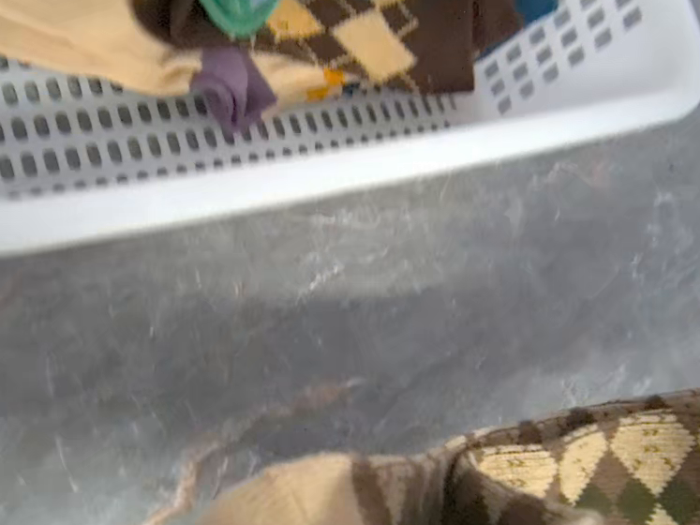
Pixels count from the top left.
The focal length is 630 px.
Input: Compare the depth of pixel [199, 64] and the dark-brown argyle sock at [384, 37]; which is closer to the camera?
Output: pixel [199, 64]
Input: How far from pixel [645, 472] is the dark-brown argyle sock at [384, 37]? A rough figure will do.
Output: 9 inches
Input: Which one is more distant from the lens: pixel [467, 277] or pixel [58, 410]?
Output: pixel [467, 277]
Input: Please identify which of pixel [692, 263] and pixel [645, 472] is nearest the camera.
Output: pixel [645, 472]
